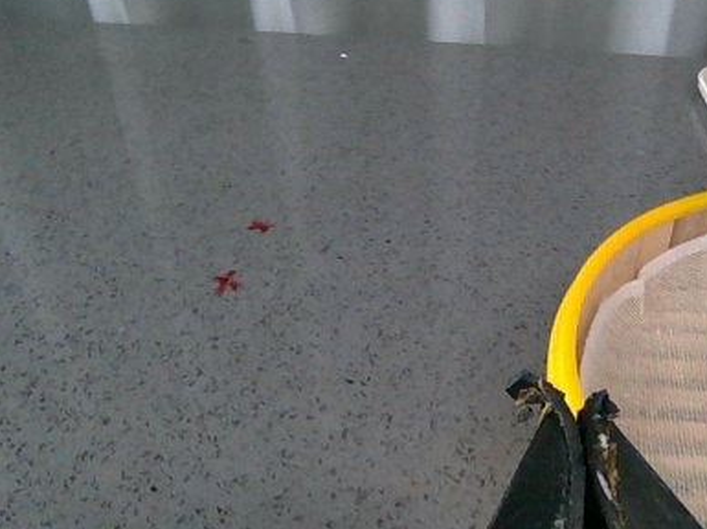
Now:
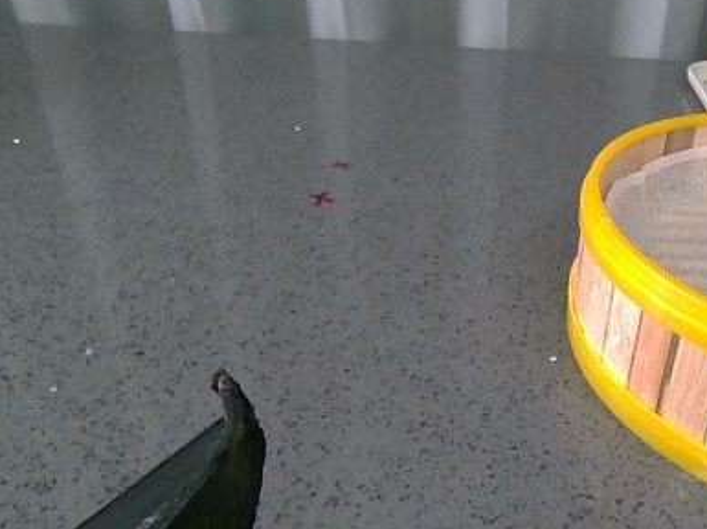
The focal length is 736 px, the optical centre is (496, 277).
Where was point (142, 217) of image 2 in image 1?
out of view
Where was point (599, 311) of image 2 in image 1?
out of view
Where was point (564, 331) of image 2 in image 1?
hidden
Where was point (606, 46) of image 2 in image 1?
[603, 40]
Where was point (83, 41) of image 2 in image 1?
out of view
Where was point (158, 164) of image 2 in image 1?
[26, 227]
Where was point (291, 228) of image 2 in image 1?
[175, 335]
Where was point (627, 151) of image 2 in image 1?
[620, 253]
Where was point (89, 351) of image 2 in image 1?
out of view
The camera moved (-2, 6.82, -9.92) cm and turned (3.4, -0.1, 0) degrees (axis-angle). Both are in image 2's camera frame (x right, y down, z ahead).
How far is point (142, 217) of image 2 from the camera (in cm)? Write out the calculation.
In image 1: out of view, so can't triangulate
Estimated depth ≈ 40.3 cm
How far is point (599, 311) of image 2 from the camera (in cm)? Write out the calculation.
In image 1: out of view, so can't triangulate
Estimated depth ≈ 28.4 cm
